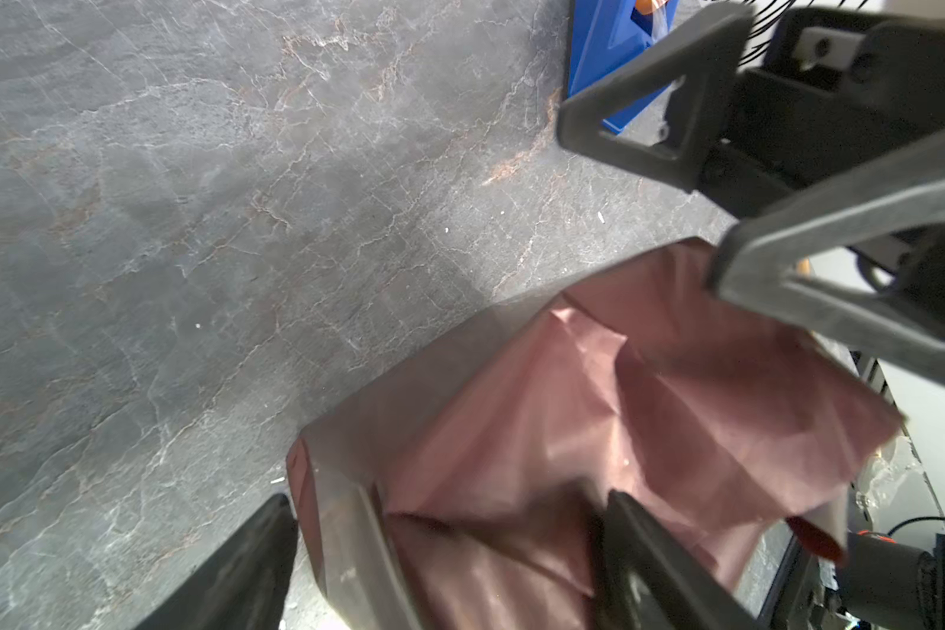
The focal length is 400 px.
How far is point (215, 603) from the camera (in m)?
0.063
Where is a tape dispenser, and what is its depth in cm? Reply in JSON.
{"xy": [611, 26], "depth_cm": 29.6}
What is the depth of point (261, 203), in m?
0.195
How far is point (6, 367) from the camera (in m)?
0.142
